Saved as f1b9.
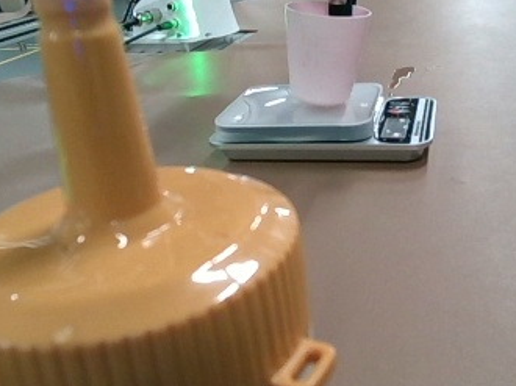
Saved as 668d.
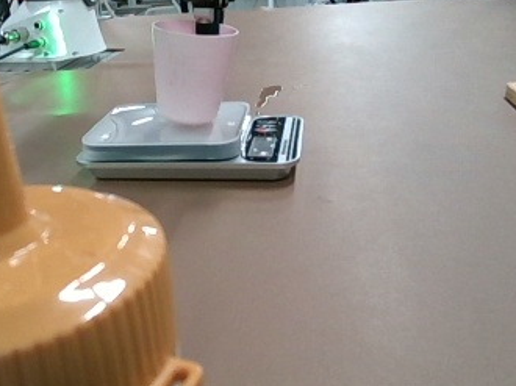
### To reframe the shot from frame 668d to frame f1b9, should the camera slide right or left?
left

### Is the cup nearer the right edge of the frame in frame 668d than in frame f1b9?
no

